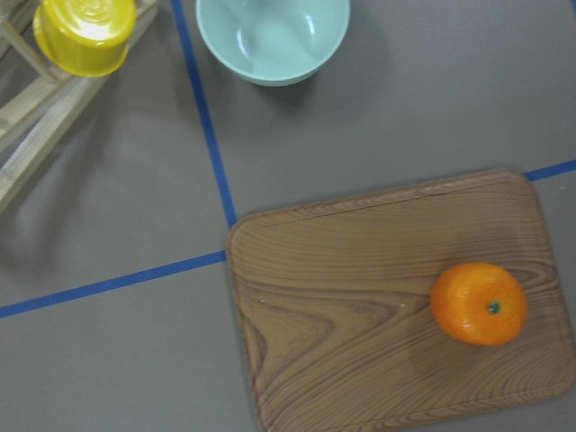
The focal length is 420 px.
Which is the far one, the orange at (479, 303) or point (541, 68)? point (541, 68)
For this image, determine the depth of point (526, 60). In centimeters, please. about 40.9 cm
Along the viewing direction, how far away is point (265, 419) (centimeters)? about 38.3 cm
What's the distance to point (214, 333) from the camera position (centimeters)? about 39.5 cm
